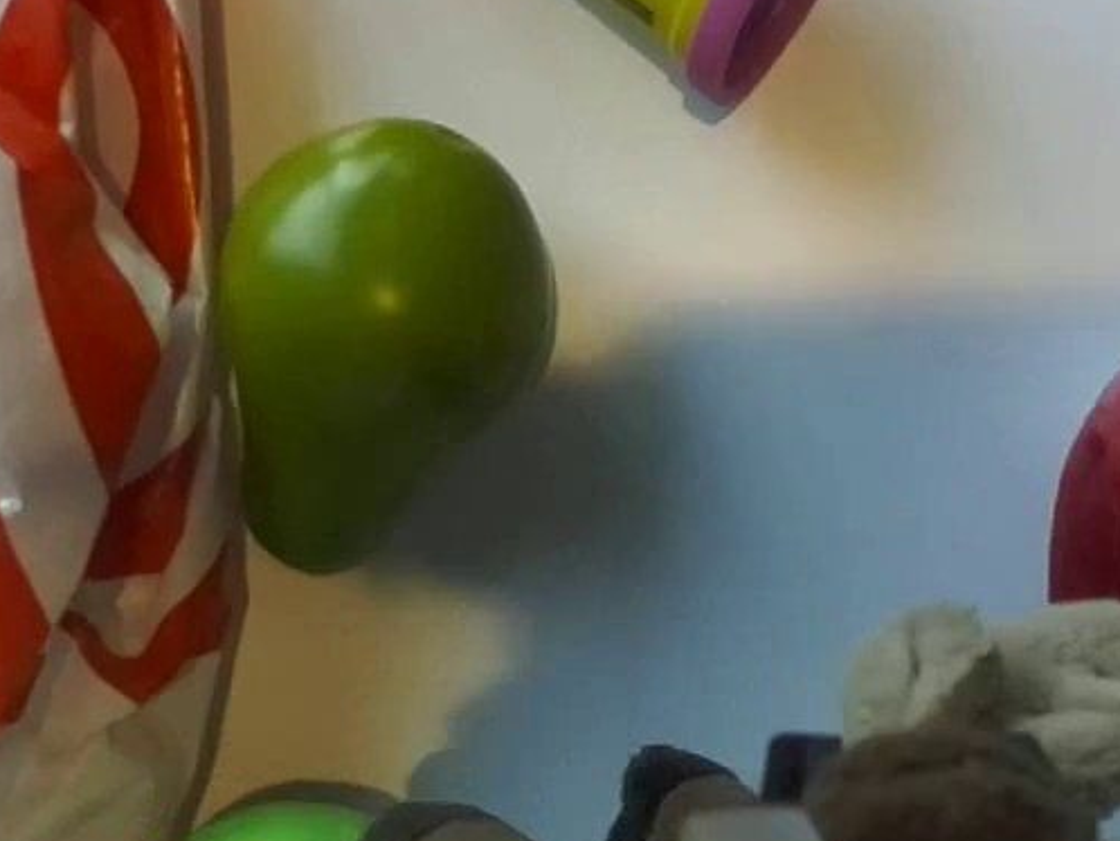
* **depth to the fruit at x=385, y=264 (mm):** 310
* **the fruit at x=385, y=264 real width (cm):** 6.4
